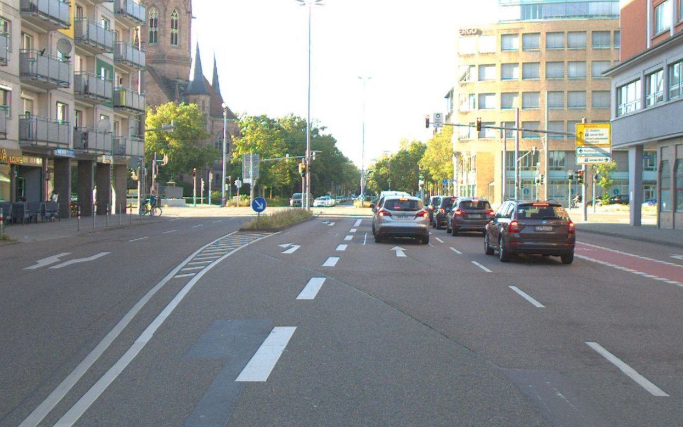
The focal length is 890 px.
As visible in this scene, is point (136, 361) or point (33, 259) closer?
point (136, 361)

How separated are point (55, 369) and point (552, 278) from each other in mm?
10937

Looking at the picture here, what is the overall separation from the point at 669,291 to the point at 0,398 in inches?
441

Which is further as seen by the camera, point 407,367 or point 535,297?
point 535,297

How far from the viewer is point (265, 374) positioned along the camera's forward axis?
24.1 ft

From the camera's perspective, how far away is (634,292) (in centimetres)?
1440

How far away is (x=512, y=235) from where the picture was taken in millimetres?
20801

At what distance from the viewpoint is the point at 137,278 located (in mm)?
15796

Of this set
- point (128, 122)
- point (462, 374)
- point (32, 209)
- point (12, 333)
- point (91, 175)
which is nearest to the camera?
point (462, 374)

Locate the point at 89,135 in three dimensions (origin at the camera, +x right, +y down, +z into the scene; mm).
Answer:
(-13610, -4027, 47785)

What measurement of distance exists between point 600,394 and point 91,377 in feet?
13.4

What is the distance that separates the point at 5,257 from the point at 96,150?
27.8 meters

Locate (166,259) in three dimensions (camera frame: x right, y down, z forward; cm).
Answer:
(-401, 100, 2034)

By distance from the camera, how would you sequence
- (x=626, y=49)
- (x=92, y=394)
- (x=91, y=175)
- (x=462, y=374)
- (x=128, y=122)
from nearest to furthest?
(x=92, y=394) → (x=462, y=374) → (x=626, y=49) → (x=91, y=175) → (x=128, y=122)

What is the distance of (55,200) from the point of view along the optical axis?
4644 cm

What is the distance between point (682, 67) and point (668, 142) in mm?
3812

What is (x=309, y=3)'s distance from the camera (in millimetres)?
62029

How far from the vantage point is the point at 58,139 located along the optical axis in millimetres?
42386

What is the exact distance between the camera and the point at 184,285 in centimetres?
1431

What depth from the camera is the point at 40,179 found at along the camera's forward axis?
4364cm

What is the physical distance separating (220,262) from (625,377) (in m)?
12.7

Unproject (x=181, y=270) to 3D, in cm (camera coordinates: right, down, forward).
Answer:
(-308, 105, 1709)

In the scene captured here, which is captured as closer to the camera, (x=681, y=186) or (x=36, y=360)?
(x=36, y=360)
